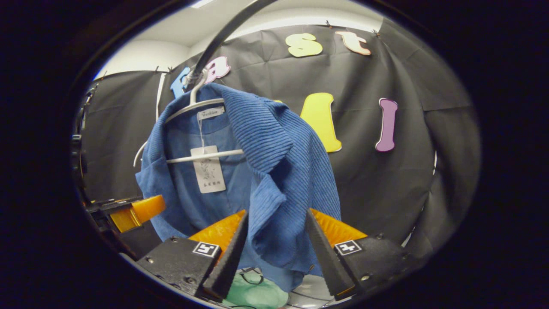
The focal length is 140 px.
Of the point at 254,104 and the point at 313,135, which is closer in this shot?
the point at 254,104

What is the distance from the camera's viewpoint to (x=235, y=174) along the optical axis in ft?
0.759

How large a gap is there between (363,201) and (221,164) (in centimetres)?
74.0

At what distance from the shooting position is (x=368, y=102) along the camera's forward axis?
48.6 centimetres

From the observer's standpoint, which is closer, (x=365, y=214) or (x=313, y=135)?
(x=313, y=135)

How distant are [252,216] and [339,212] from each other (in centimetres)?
13.2

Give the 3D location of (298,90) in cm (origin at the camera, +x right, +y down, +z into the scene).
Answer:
(10.4, -35.0, 54.9)

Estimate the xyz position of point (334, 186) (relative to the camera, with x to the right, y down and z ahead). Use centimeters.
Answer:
(8.2, 4.4, 17.4)

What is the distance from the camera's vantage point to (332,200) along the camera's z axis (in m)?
0.165

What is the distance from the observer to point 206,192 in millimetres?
231

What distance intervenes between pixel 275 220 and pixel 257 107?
13.7cm

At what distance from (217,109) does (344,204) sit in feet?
2.403

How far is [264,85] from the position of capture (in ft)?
1.909

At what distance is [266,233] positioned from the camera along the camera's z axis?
0.121 metres

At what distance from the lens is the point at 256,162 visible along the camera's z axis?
0.132 meters

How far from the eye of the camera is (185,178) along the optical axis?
0.219m

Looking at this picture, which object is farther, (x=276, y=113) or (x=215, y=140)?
(x=215, y=140)
